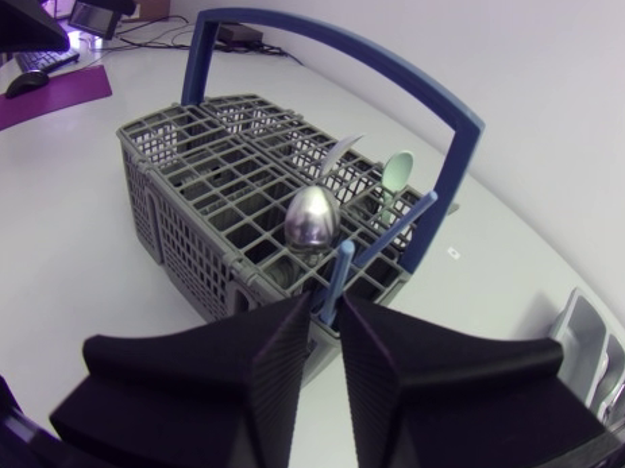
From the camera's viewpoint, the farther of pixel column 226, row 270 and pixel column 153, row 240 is pixel column 153, row 240.
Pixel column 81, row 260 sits 23.3 centimetres from the camera.
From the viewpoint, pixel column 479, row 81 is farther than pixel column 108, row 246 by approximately 23.3 centimetres.
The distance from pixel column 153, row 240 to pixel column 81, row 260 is 9.4 centimetres.
